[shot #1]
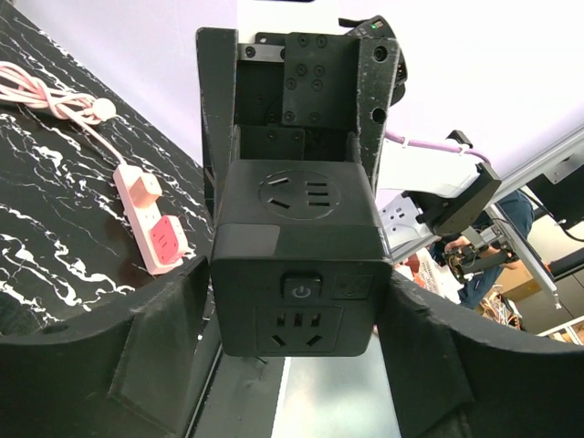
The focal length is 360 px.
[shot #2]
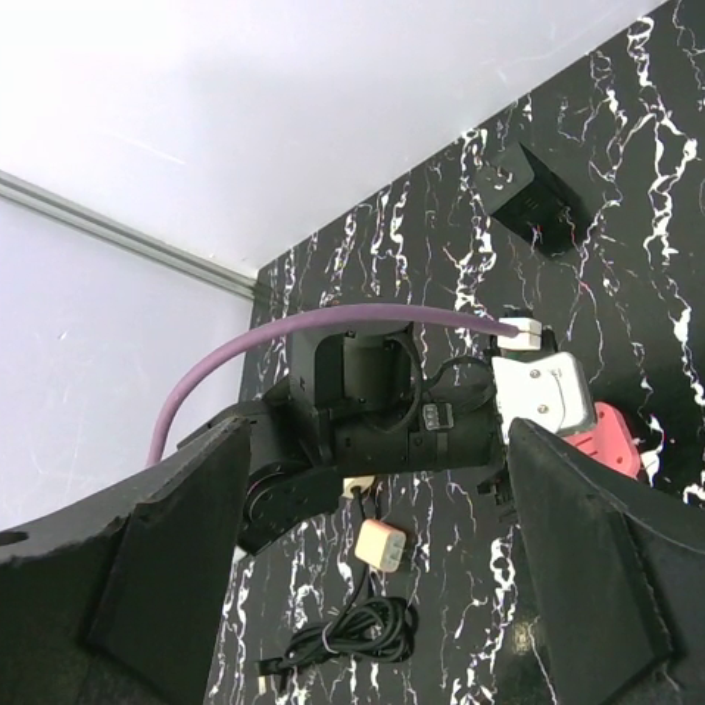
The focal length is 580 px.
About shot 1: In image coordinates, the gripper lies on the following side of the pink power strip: right.
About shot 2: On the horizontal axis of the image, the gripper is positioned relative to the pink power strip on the left.
